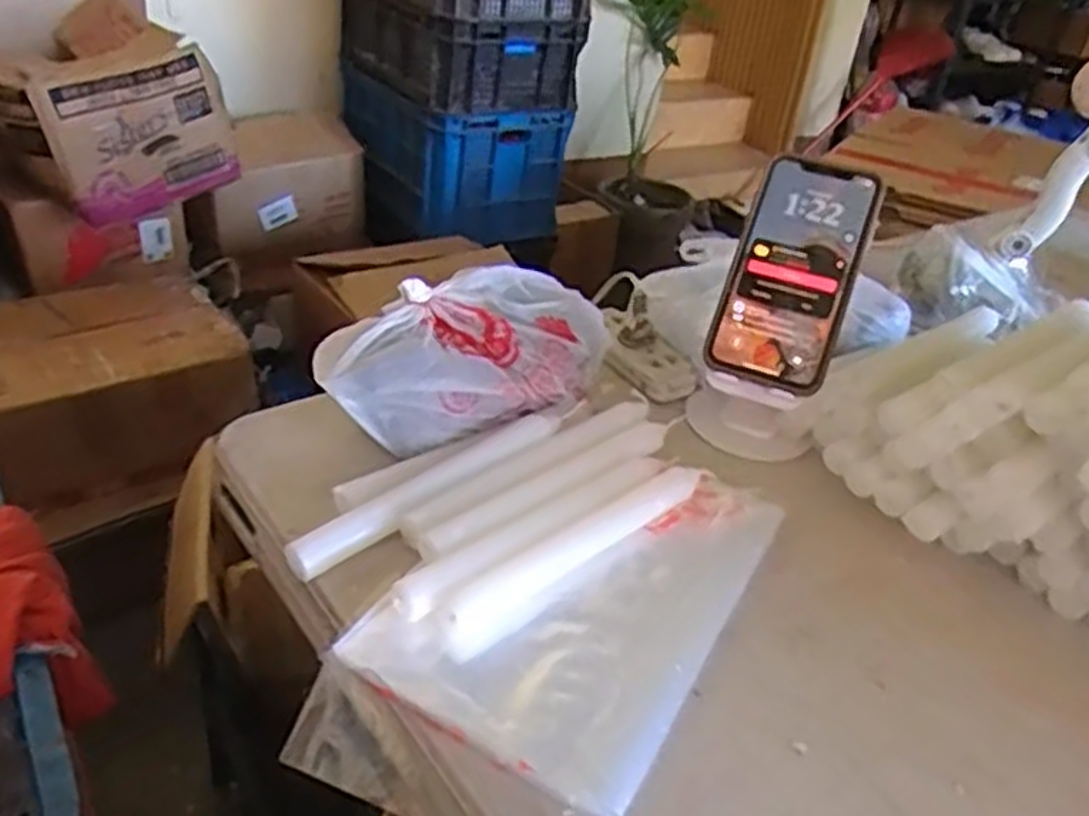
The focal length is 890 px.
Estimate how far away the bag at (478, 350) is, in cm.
59.4
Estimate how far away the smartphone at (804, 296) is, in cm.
59.5
